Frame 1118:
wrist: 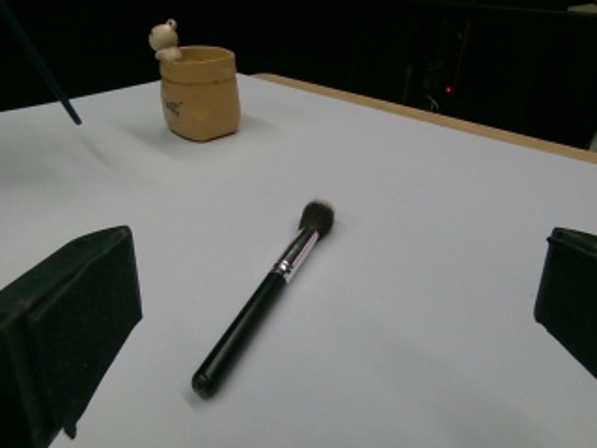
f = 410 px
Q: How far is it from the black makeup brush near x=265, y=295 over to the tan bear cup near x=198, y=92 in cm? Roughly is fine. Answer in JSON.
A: {"answer_cm": 25}
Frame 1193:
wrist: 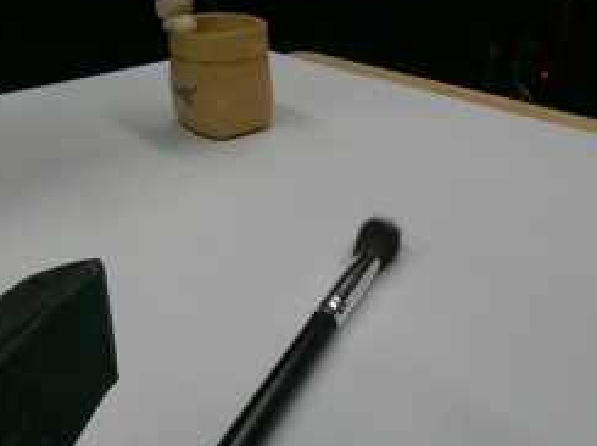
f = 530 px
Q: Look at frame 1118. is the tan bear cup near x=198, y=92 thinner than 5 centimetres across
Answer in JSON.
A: {"answer": false}
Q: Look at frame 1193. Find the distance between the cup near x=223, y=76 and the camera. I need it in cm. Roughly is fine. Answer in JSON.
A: {"answer_cm": 38}
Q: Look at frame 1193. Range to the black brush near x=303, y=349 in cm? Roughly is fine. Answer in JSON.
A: {"answer_cm": 19}
